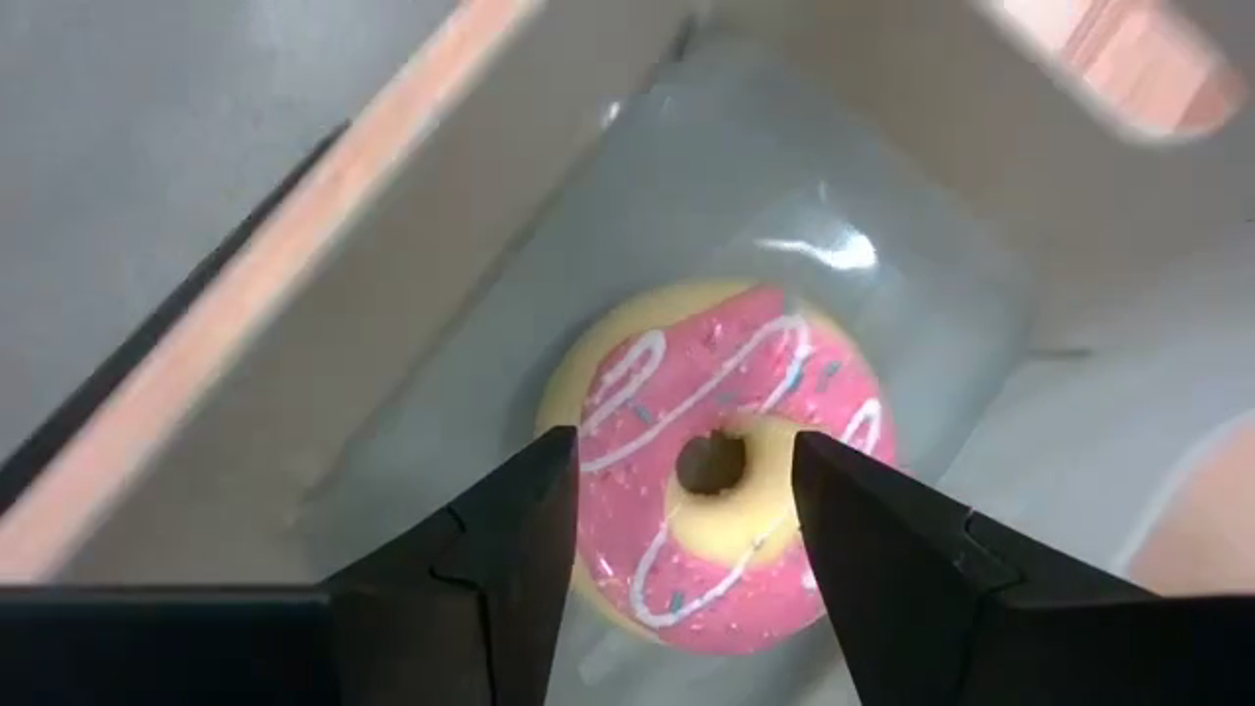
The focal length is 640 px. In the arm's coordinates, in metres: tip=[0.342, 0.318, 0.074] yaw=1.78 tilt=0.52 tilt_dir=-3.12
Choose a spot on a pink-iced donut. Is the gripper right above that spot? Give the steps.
Pink-iced donut: pixel (710, 467)
Where the gripper would land: (673, 469)
Error right in the picture ≈ 0.009 m
Error up in the picture ≈ 0.000 m
Picture right, in the arm's axes = (cos(yaw), sin(yaw)) = (cos(1.78), sin(1.78)) = (-0.208, 0.978)
Picture up, in the arm's axes = (-sin(yaw), cos(yaw)) = (-0.978, -0.208)
Move = error right × picture right + error up × picture up = 0.009 × (-0.208, 0.978) + 0.000 × (-0.978, -0.208) = (-0.002, 0.009) m
Goal = tip + move = (0.342, 0.318) + (-0.002, 0.009) = (0.340, 0.327) m
Distance to move = √((-0.002)² + 0.009²) = 0.009 m
Lined up (within 0.02 m)? 0.009 < 0.02, so yes
